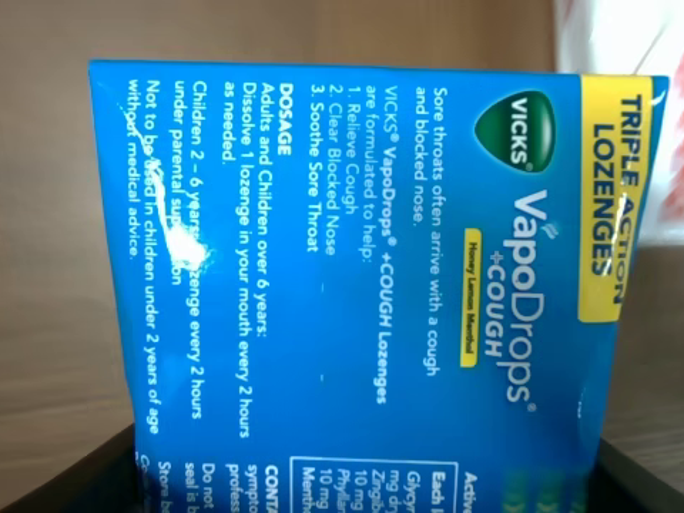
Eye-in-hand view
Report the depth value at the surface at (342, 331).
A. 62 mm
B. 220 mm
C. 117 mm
A. 62 mm
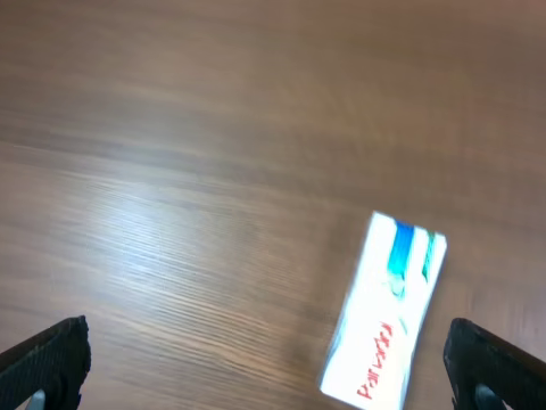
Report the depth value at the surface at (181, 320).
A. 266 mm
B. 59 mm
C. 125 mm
A. 266 mm
